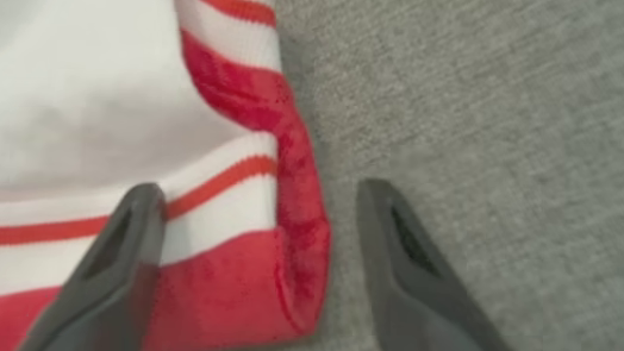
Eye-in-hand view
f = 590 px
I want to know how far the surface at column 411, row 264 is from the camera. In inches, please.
That's 3.3 inches.
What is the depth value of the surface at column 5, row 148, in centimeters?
Maybe 10.5 centimeters.
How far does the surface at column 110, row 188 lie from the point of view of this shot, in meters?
The surface at column 110, row 188 sits about 0.106 meters away.
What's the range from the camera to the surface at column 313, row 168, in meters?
0.101 meters from the camera.
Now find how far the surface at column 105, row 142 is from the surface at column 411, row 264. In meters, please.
Best guess: 0.057 meters.
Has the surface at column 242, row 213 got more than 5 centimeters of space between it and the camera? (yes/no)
Yes.
